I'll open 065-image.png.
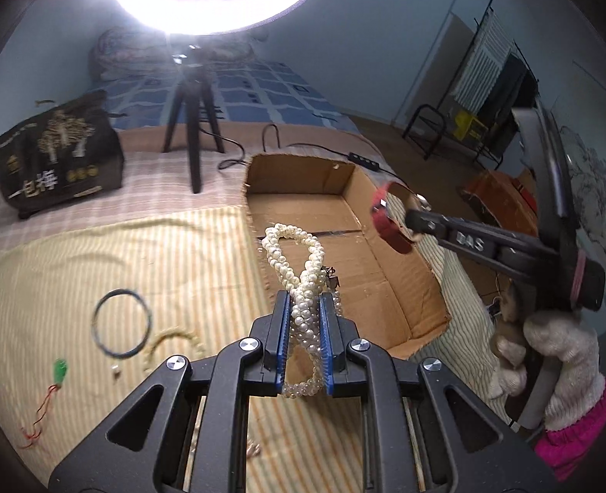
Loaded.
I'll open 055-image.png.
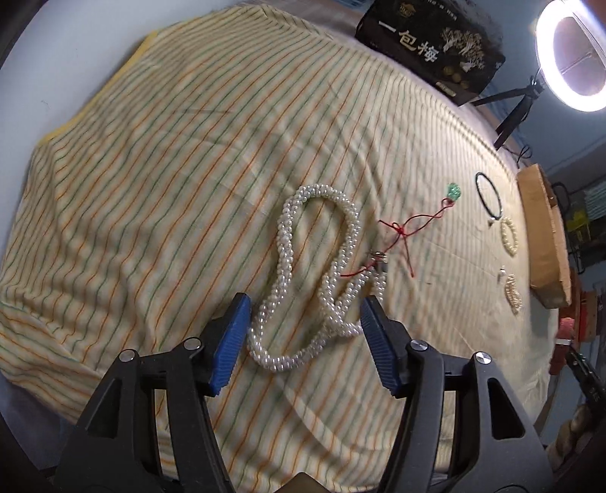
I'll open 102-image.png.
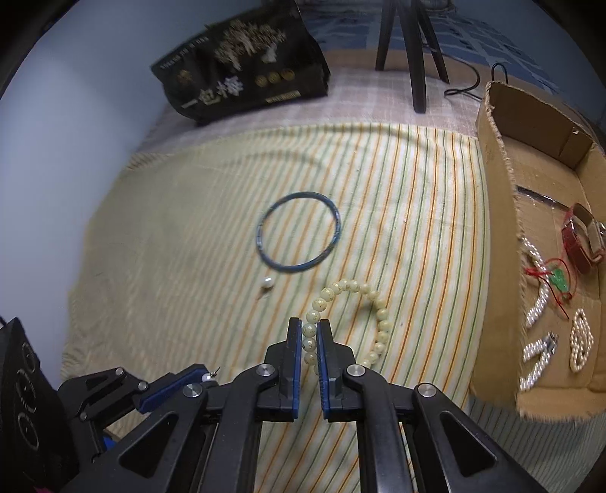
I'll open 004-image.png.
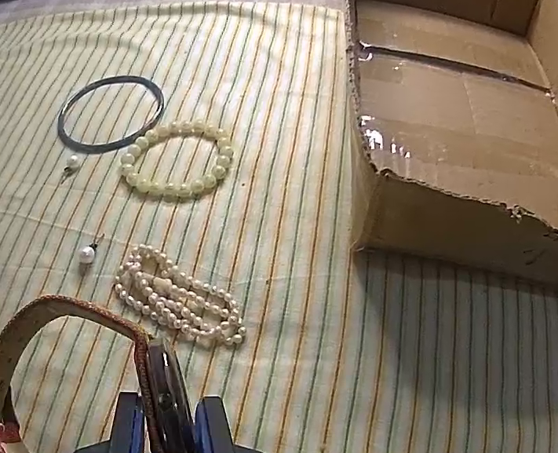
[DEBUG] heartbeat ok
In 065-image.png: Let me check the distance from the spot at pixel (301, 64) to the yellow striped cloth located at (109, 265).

They're about 64.8 inches apart.

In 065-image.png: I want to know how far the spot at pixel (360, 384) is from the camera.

Maybe 2.5 inches.

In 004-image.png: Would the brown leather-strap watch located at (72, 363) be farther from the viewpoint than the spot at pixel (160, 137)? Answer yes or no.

No.

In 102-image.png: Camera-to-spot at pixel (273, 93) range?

Somewhere near 9.7 inches.

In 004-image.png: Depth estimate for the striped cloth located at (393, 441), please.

Somewhere near 7.5 inches.

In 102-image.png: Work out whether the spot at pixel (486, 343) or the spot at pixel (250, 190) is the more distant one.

The spot at pixel (250, 190), I'd say.

